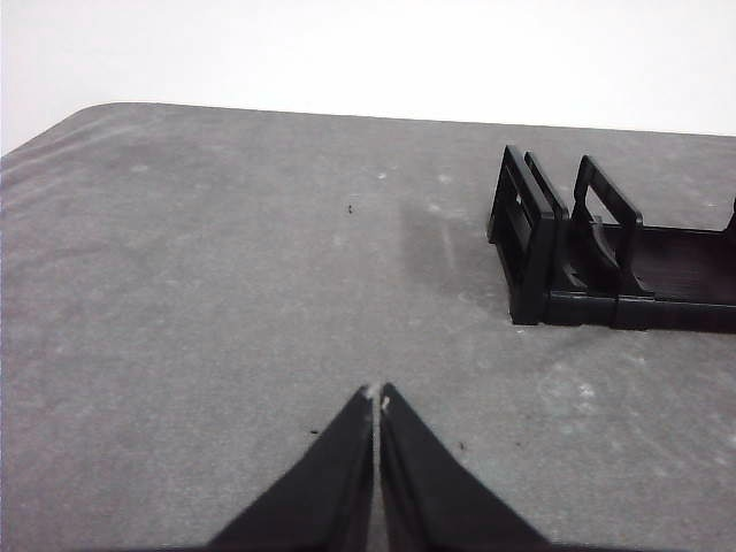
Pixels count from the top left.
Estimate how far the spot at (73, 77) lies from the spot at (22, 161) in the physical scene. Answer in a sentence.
Taking depth into account, the spot at (22, 161) and the spot at (73, 77) are 22.6 centimetres apart.

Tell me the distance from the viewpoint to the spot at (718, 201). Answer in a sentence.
Looking through the camera, the spot at (718, 201) is about 52.4 centimetres away.

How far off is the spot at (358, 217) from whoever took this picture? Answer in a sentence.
The distance between the camera and the spot at (358, 217) comes out to 45.4 centimetres.

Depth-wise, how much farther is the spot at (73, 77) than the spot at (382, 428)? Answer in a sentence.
Subtracting the depth of the spot at (382, 428) from that of the spot at (73, 77) gives 58.0 centimetres.

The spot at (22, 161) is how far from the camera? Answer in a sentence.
From where the picture was taken, the spot at (22, 161) is about 52.1 centimetres away.

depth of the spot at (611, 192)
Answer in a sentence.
The distance between the lens and the spot at (611, 192) is 35.5 centimetres.

